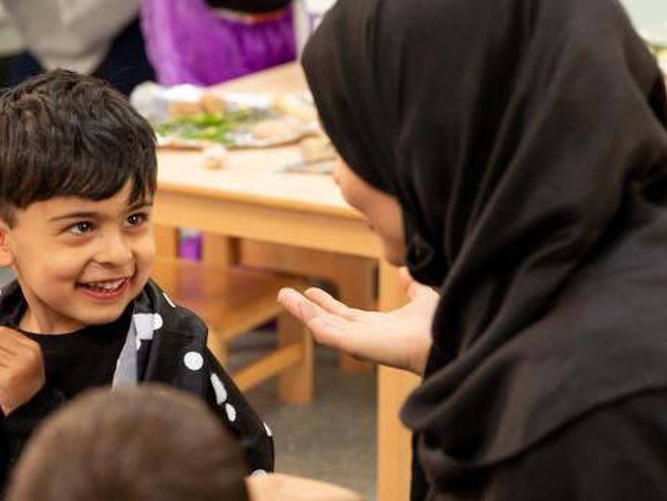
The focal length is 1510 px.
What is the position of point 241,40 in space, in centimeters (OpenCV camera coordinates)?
(-24, -54, 388)

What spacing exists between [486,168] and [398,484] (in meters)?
1.46

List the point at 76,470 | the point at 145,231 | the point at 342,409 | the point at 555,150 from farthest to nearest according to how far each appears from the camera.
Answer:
the point at 342,409 > the point at 145,231 > the point at 555,150 > the point at 76,470

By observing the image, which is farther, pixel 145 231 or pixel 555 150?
pixel 145 231

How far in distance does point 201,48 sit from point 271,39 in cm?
19

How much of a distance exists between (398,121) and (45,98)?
0.55 m

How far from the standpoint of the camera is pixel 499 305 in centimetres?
130

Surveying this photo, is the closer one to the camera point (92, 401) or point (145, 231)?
point (92, 401)

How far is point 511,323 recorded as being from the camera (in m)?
1.27

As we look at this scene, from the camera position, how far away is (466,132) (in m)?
1.28

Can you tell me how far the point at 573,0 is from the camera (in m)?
1.28

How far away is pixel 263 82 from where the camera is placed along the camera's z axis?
346 cm

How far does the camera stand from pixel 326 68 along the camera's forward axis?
1.40 m

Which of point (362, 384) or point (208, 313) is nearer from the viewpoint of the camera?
point (208, 313)

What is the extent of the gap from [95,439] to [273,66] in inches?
123

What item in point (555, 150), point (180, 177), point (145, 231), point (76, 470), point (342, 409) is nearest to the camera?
point (76, 470)

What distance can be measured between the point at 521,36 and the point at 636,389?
314 mm

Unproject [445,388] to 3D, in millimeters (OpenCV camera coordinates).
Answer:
(96, 119, 1304)

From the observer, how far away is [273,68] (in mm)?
3808

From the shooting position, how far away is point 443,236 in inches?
53.6

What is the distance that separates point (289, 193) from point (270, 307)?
62 cm

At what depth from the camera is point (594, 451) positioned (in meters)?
1.20

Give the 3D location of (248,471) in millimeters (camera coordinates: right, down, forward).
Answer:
(-98, 255, 1736)
